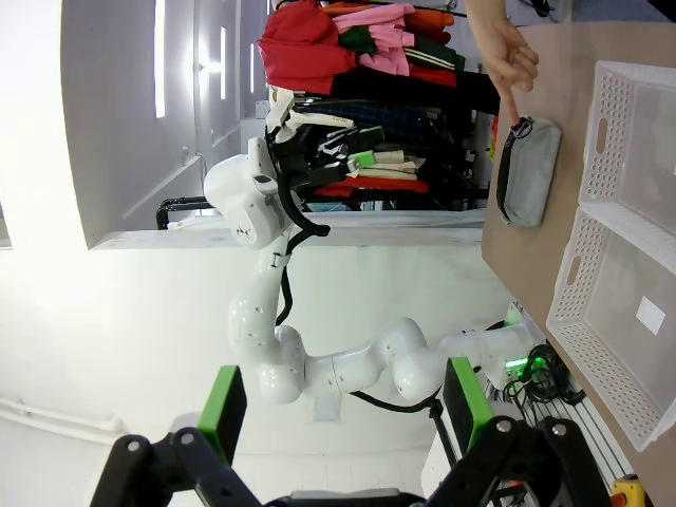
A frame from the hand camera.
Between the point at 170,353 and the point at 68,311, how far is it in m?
0.77
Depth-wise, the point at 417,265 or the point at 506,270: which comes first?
point at 506,270
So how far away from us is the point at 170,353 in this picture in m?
2.15
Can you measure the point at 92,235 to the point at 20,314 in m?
1.03
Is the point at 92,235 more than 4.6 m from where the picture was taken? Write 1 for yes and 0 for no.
0
